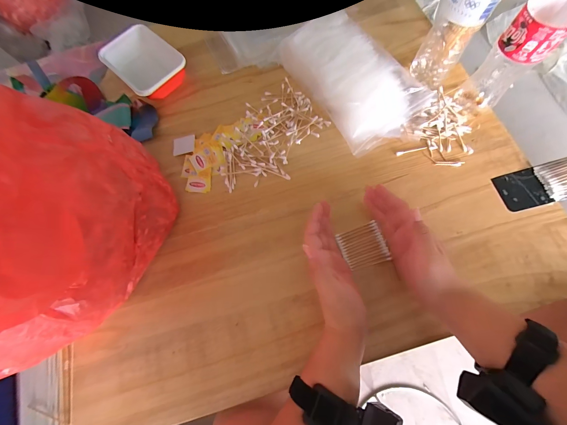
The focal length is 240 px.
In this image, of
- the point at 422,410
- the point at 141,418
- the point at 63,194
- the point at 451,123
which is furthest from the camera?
the point at 422,410

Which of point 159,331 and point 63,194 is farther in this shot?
point 159,331

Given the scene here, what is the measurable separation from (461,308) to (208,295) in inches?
13.04

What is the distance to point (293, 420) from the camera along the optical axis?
253 millimetres

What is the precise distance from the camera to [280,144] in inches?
17.12

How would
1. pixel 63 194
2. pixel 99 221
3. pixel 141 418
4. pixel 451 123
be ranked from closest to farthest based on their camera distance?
pixel 63 194
pixel 99 221
pixel 141 418
pixel 451 123

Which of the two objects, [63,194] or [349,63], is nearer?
[63,194]

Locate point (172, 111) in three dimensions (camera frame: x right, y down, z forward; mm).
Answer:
(-217, -198, 475)

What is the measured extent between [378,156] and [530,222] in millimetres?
242

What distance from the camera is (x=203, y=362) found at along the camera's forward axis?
34.9 cm

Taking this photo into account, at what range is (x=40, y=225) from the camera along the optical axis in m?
0.227

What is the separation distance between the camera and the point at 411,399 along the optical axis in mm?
745

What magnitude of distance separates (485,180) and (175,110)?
0.563m

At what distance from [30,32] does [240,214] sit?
147.3cm

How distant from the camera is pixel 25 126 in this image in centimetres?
30.7

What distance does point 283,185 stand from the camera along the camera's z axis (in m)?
0.414

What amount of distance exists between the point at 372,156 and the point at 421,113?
11.5cm

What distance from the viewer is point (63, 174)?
0.873 feet

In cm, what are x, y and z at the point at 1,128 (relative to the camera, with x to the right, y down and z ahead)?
(-25.3, -7.5, 21.8)

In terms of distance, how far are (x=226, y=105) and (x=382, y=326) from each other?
1.548ft

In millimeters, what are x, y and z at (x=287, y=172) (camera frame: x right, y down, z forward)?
(7, -68, 417)

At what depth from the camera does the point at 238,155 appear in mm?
430

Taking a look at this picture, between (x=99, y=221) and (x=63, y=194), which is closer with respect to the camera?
(x=63, y=194)
